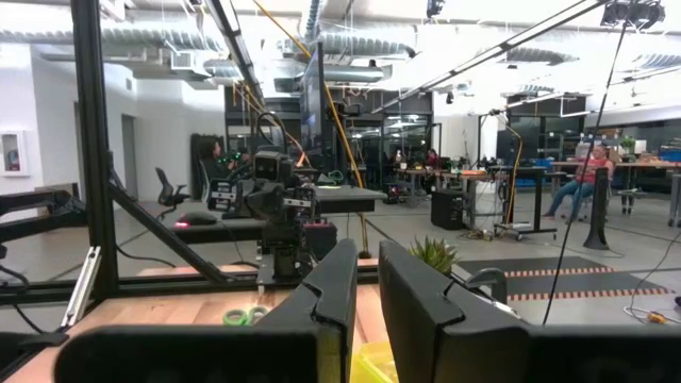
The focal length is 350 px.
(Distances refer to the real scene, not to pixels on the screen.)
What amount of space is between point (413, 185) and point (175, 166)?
3832mm

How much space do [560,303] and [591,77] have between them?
4527 millimetres

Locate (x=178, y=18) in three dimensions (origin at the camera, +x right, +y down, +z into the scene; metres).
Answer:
(-1.888, -2.063, 4.013)

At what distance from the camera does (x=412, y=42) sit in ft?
14.438

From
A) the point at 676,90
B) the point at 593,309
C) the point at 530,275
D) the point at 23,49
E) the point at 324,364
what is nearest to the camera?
the point at 324,364

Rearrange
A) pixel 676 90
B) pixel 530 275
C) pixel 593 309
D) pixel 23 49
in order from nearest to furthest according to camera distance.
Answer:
pixel 593 309 < pixel 530 275 < pixel 23 49 < pixel 676 90

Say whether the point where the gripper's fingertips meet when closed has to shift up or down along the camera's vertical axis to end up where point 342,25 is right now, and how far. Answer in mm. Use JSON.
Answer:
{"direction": "up", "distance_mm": 2135}

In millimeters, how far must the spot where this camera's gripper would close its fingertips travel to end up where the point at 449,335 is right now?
51

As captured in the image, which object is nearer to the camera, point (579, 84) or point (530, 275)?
point (530, 275)

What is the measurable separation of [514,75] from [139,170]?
624.2cm

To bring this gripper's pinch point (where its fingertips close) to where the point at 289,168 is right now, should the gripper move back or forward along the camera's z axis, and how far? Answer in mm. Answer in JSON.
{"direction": "forward", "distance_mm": 513}

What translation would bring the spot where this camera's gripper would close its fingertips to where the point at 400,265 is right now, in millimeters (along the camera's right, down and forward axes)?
(5, 0, -21)

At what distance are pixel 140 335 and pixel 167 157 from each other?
6051mm

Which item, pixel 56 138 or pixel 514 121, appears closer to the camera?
pixel 56 138

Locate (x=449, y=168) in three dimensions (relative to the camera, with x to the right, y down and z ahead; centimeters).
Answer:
(171.7, -38.7, 531.3)

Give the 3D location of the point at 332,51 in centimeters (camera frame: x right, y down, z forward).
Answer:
(-8.0, -188.5, 454.9)

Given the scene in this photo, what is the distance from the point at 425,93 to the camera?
5751mm

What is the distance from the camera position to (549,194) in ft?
17.812

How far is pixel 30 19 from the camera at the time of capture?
380.1 centimetres

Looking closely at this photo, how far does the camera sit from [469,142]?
575.0 centimetres

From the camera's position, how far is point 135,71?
5231mm

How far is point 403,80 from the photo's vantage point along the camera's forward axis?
5.582m

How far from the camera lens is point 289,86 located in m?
5.240

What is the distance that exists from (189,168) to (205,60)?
1658 millimetres

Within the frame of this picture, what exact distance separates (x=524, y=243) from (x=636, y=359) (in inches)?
186.55

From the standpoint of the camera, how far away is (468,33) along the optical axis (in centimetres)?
446.2

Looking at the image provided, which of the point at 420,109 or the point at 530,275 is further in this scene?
the point at 420,109
